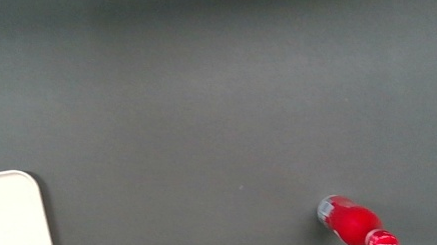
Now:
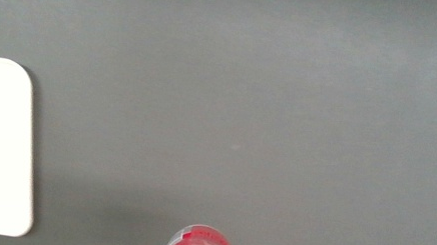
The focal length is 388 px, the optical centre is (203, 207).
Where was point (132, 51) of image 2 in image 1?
[121, 129]
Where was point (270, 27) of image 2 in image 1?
[239, 73]
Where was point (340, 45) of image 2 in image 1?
[307, 69]
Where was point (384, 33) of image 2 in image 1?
[343, 47]
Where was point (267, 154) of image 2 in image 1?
[271, 186]
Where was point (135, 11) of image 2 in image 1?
[115, 94]
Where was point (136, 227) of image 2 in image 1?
out of view
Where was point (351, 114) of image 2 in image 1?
[337, 127]
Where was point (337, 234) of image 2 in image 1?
hidden
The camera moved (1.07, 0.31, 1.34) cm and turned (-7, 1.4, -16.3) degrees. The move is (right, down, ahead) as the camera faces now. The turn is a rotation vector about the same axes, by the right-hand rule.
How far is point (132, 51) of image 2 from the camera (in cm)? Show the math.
Same point in image 1: (121, 129)
Lens distortion: small
Corrected for the turn = (121, 129) rotated by (7, -1.4, 16.3) degrees = (141, 56)
Parallax in x = 141 - 132 = 9 px, too small to triangulate
Depth: about 52.9 cm
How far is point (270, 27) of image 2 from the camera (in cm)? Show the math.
Same point in image 1: (239, 73)
Lens distortion: small
Corrected for the turn = (239, 73) rotated by (7, -1.4, 16.3) degrees = (276, 34)
Parallax in y = 34 - 27 = 7 px, too small to triangulate
Depth: about 51.0 cm
